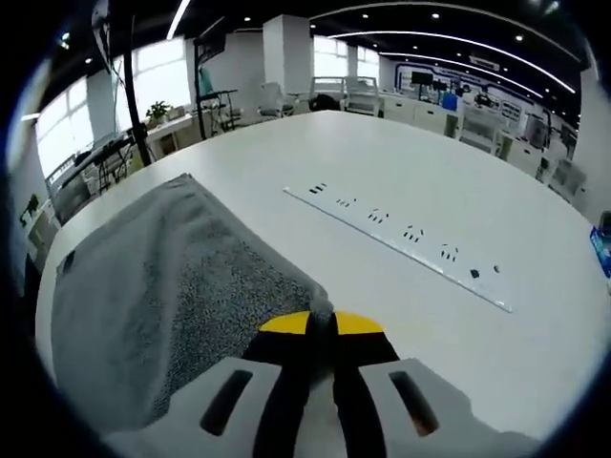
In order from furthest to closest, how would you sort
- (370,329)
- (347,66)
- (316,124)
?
(347,66)
(316,124)
(370,329)

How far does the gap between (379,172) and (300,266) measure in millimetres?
205

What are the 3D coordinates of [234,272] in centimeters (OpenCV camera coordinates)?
(-6.4, 3.9, 14.6)

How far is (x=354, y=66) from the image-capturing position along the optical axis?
4.803m

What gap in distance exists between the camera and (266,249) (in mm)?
168

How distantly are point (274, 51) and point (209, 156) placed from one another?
4287 millimetres

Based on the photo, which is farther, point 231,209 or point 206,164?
point 206,164

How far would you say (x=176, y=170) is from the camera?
1.133ft

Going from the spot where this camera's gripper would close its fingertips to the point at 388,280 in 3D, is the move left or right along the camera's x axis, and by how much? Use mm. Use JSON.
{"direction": "right", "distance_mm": 44}

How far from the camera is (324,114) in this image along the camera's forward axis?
0.709 meters

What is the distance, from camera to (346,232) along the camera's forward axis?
18.6cm

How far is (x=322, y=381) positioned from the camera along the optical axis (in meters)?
0.089

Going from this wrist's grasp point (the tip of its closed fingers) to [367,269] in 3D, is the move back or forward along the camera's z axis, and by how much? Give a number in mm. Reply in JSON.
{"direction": "forward", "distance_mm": 25}

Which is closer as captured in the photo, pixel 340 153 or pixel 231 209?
pixel 231 209

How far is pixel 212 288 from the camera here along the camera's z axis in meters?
0.132

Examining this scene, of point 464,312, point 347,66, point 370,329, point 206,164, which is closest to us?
point 370,329

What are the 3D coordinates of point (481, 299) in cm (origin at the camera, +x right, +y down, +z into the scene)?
(13.8, 6.4, 11.7)

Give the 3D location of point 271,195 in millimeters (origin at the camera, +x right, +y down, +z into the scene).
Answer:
(-54, -34, 240)

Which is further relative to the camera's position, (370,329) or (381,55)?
(381,55)

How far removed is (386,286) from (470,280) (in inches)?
3.25

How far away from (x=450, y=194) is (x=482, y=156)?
0.385 meters

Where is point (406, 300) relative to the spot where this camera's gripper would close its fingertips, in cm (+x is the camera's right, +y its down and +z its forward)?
(5.4, 0.0, 0.0)

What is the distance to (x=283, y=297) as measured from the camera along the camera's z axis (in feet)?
0.424

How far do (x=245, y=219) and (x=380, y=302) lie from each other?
0.152m

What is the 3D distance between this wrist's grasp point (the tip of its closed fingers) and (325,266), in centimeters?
3.6

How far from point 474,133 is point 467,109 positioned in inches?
11.17

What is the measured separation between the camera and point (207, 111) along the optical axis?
1615mm
